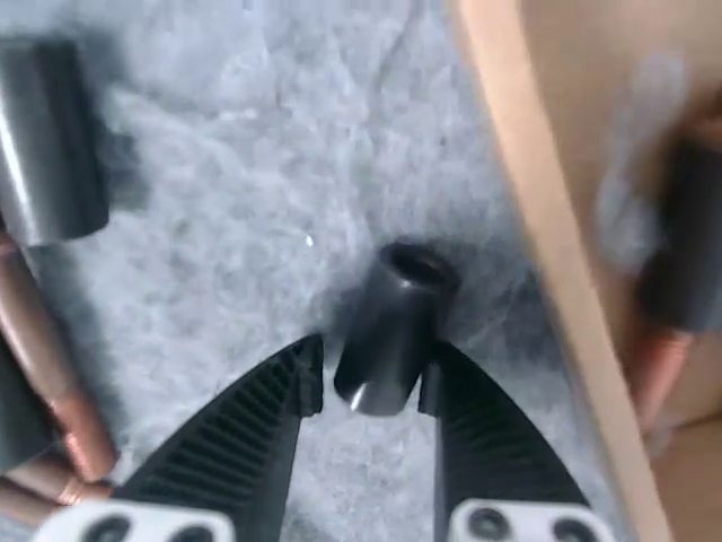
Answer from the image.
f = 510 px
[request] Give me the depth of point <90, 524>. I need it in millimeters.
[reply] 71 millimeters.
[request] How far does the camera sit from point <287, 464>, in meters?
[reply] 0.107 meters.
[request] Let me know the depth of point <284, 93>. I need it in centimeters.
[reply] 10.5 centimeters.
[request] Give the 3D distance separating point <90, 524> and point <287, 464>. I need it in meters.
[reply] 0.043 meters.
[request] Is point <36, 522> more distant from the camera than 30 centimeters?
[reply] No.
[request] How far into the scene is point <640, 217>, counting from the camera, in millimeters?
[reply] 112 millimeters.
